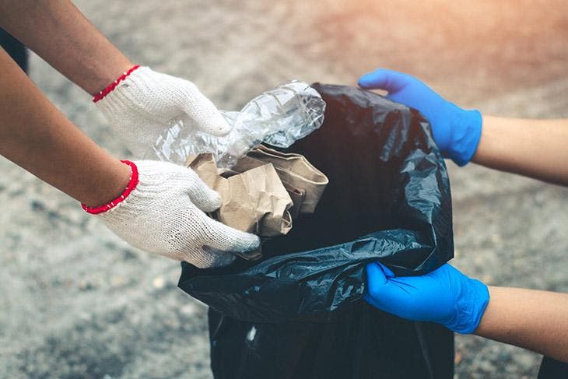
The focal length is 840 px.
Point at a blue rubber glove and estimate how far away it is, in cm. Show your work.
Position in the image: (435, 110)
Opposite edges: (376, 70), (477, 145)
Size in the image = sqrt((477 - 376)^2 + (145 - 70)^2) = 126 px
Real size: about 15.8 cm
Depth = focal length * real size / size in the image = 840 * 15.8 / 126 = 105.3 cm
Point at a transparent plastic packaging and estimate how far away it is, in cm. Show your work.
Position in the image: (247, 126)
Opposite edges: (145, 157), (324, 103)
Size in the image = sqrt((324 - 145)^2 + (157 - 103)^2) = 187 px
Real size: about 21.6 cm
Depth = focal length * real size / size in the image = 840 * 21.6 / 187 = 97.0 cm
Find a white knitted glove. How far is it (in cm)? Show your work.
Position in the image: (173, 216)
Opposite edges: (83, 205), (253, 249)
Size in the image = sqrt((253 - 83)^2 + (249 - 205)^2) = 176 px
Real size: about 17.8 cm
Depth = focal length * real size / size in the image = 840 * 17.8 / 176 = 85.0 cm
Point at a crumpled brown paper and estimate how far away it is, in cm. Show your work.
Position in the image: (262, 191)
Opposite edges: (186, 164), (321, 194)
Size in the image = sqrt((321 - 186)^2 + (194 - 164)^2) = 138 px
Real size: about 15.1 cm
Depth = focal length * real size / size in the image = 840 * 15.1 / 138 = 91.9 cm
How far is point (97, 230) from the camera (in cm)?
137.2
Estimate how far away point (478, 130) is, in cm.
103.7
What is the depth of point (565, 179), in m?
1.012
